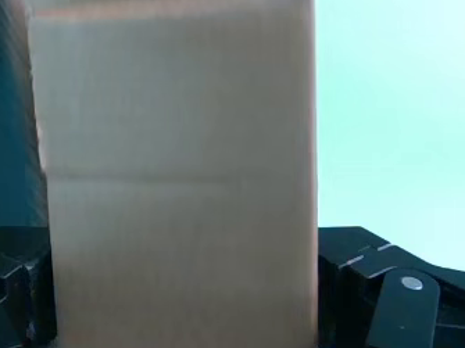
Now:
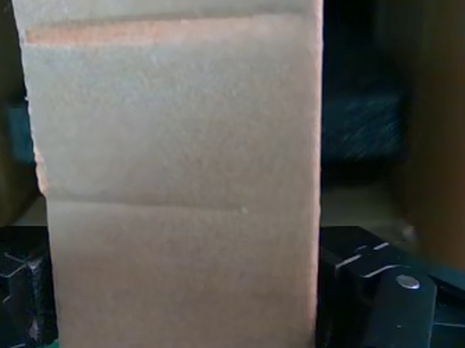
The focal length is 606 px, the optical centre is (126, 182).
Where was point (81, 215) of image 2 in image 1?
moved
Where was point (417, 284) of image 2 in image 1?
on the gripper
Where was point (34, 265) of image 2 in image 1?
on the gripper
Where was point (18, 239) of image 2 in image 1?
on the gripper
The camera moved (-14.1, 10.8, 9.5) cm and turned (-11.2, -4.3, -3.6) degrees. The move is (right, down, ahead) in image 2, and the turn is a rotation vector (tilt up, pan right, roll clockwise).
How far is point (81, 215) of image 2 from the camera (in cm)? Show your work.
Match in image 1: it moved, so can't triangulate
Estimated depth ≈ 12.8 cm
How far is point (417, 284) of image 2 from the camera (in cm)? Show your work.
Match in image 1: it moves with the camera, so can't triangulate
Estimated depth ≈ 11.6 cm
